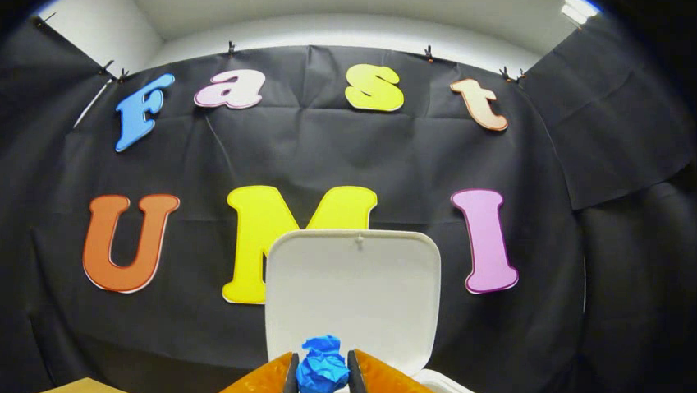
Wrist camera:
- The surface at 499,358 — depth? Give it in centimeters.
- 45.0 centimeters
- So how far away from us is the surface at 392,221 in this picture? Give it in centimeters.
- 63.9 centimeters
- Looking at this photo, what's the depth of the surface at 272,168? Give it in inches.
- 24.4 inches
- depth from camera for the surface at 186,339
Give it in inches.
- 15.2 inches
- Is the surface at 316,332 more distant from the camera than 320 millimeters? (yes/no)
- no
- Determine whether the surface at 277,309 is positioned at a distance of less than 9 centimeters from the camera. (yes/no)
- no
